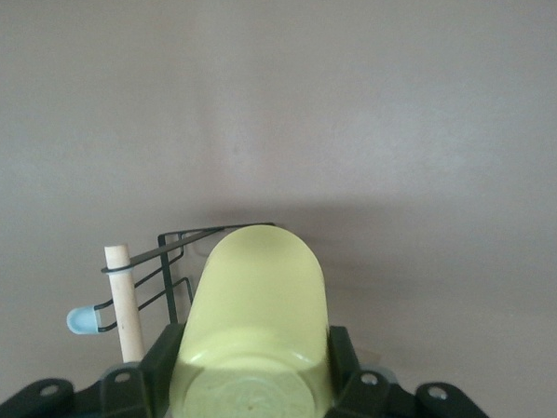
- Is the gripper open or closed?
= The gripper is open, with its two fingers apart.
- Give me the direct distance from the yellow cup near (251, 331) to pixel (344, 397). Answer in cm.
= 3.7
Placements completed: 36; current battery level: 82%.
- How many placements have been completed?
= A total of 36 placements have been completed.
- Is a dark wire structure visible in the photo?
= Yes, it is.
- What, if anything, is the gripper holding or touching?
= A pale yellow-green cup.
